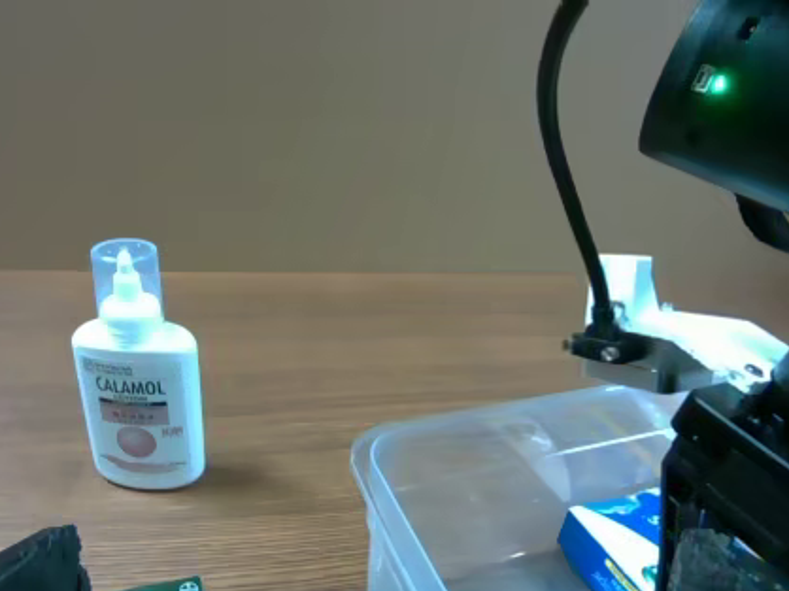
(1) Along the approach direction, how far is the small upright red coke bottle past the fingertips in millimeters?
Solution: I don't see any small upright red coke bottle in this image.
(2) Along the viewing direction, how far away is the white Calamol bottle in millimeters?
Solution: approx. 304 mm
